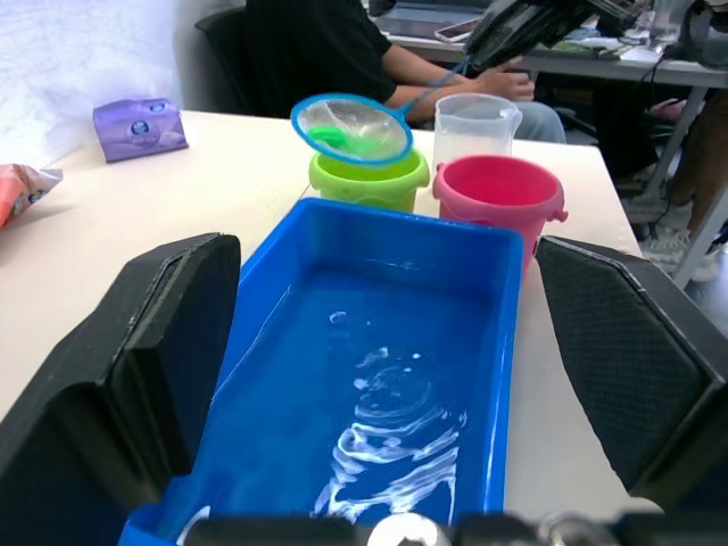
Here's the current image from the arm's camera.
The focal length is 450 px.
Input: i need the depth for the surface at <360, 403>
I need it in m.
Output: approximately 0.305 m
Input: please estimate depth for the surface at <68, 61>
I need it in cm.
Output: approximately 68.2 cm
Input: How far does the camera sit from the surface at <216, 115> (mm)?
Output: approximately 792 mm
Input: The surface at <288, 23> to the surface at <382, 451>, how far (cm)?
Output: approximately 93.7 cm
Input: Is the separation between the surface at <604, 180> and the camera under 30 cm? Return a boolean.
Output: false
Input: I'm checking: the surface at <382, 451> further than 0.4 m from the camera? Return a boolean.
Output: false
